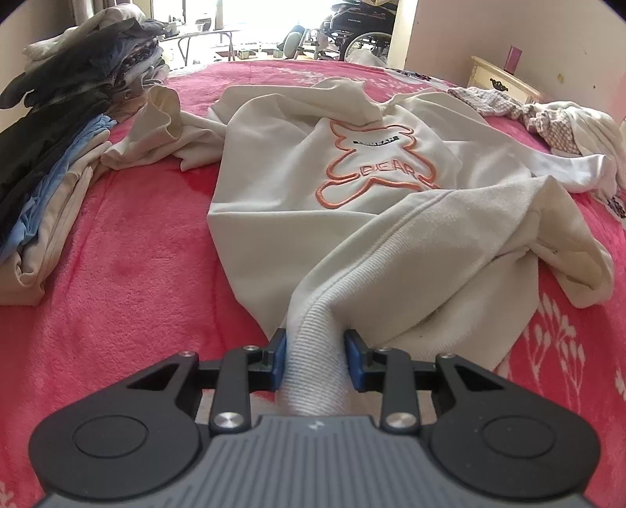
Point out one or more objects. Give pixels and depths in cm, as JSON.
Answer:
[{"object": "pink blanket", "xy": [129, 281], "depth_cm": 18.2}, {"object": "pale bedside cabinet", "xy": [501, 82], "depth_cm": 101.7}, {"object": "cream sweatshirt", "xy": [297, 184], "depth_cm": 23.3}]

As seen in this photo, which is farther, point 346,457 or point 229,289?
point 229,289

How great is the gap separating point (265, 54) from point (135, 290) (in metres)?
3.026

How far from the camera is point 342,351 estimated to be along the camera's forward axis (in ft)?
0.423

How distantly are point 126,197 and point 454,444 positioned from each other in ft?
1.005

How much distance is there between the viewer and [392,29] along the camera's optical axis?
4.579ft

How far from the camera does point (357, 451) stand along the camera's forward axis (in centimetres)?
5.1

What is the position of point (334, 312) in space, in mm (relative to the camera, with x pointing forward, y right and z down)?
(139, 9, 22)

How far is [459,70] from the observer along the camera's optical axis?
1.256m

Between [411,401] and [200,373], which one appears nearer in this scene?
[411,401]

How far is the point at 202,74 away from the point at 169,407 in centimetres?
66.6

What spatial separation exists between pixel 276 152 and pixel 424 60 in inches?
62.72

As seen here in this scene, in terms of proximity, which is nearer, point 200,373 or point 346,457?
point 346,457

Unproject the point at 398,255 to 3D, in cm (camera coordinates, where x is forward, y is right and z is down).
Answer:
(14.7, 4.2, -0.6)

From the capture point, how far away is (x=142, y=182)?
254 millimetres

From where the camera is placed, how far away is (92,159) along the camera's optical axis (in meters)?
0.235

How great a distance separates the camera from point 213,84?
1.472ft

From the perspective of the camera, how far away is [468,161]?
0.952 feet
